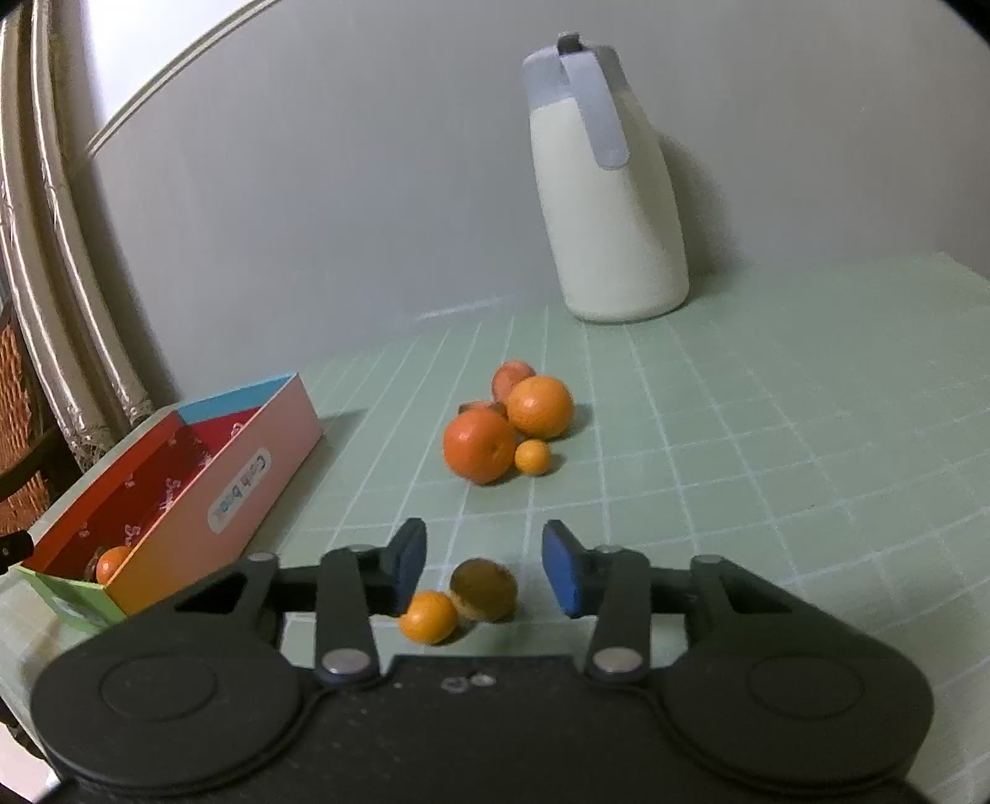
* **Distance (the brown fruit at [484, 589], the small orange at [429, 617]):** 0.024 m
* **shallower of the small orange and the white jug:** the small orange
* **the brown fruit grip opening:** 0.025 m
* **front-most of the brown fruit, the green table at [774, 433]:** the brown fruit
